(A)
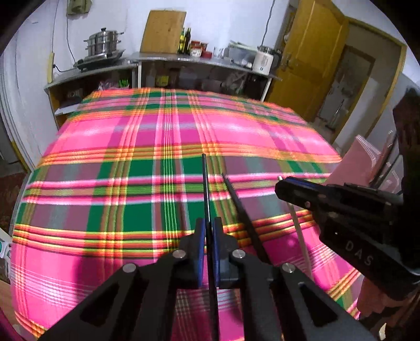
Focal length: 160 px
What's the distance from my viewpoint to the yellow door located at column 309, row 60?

The yellow door located at column 309, row 60 appears at a camera distance of 99.0 cm.

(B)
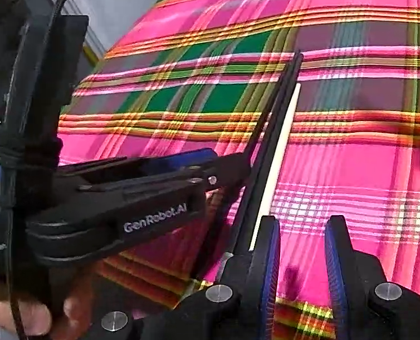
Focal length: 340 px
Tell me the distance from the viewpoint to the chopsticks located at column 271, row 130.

The camera is separated from the chopsticks located at column 271, row 130 by 24.3 cm.

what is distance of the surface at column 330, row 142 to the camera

Looking through the camera, the surface at column 330, row 142 is about 21.3 cm away.

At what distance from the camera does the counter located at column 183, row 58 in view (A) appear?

In camera coordinates, the counter located at column 183, row 58 in view (A) has a depth of 84.6 cm.

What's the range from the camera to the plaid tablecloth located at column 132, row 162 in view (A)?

Along the camera's viewing axis, the plaid tablecloth located at column 132, row 162 in view (A) is 21.6 cm out.

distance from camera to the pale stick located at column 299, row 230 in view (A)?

From where the picture was taken, the pale stick located at column 299, row 230 in view (A) is about 13.4 cm away.

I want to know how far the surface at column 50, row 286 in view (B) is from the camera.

Looking through the camera, the surface at column 50, row 286 in view (B) is about 13.2 cm away.

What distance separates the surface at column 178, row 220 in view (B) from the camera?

The image puts the surface at column 178, row 220 in view (B) at a depth of 14.9 cm.

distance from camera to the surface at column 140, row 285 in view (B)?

The camera's distance to the surface at column 140, row 285 in view (B) comes out to 22.0 cm.

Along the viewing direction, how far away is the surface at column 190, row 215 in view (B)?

The image puts the surface at column 190, row 215 in view (B) at a depth of 15.3 cm.

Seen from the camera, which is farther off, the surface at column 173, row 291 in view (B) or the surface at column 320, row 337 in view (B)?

Depth comparison of the surface at column 173, row 291 in view (B) and the surface at column 320, row 337 in view (B): the farther is the surface at column 173, row 291 in view (B).

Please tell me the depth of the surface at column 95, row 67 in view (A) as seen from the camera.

The surface at column 95, row 67 in view (A) lies at roughly 65.8 cm from the camera.

